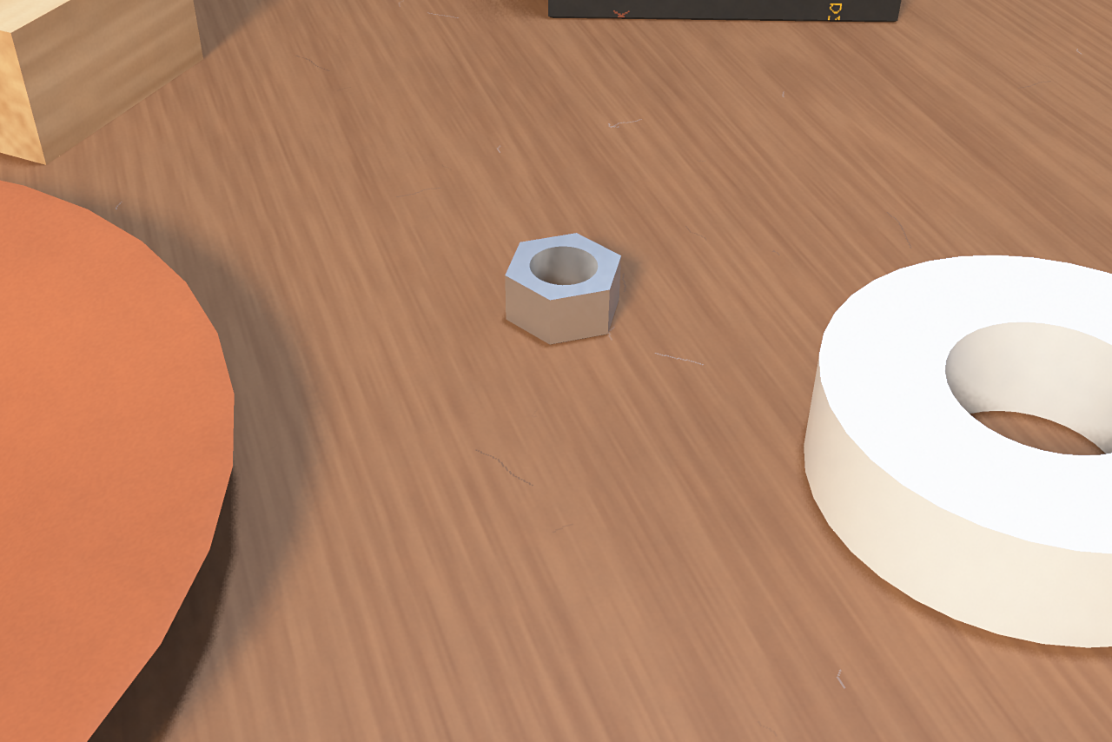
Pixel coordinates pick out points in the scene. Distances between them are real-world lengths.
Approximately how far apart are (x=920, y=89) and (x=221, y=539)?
0.204 m

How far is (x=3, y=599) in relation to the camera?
17.9 centimetres

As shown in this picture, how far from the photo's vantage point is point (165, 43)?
12.34 inches

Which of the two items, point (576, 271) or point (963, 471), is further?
point (576, 271)

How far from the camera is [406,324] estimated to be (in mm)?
244

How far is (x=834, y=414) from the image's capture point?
19.6 centimetres

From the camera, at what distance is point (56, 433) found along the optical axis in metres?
0.205

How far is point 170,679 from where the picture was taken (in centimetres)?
18.1

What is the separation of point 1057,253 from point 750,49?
10.5 cm

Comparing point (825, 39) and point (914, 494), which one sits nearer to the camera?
point (914, 494)

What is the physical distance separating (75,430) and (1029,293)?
0.156 meters

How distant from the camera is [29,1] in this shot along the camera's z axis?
0.280 m

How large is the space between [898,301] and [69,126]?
184mm

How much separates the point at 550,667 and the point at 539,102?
16.6 cm

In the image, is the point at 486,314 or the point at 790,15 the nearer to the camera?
the point at 486,314

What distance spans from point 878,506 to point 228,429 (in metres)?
0.096

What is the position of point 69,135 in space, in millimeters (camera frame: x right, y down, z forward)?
(-107, -52, 292)

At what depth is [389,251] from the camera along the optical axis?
263 millimetres

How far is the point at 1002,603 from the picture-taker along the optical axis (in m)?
0.184

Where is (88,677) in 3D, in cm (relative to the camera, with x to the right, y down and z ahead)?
(-5.7, 3.7, 16.2)

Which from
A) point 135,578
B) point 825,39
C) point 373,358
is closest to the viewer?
point 135,578

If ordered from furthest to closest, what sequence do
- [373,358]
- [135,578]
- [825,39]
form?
[825,39] → [373,358] → [135,578]

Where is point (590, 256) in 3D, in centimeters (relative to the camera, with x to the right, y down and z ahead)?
(0.6, -2.1, 24.5)
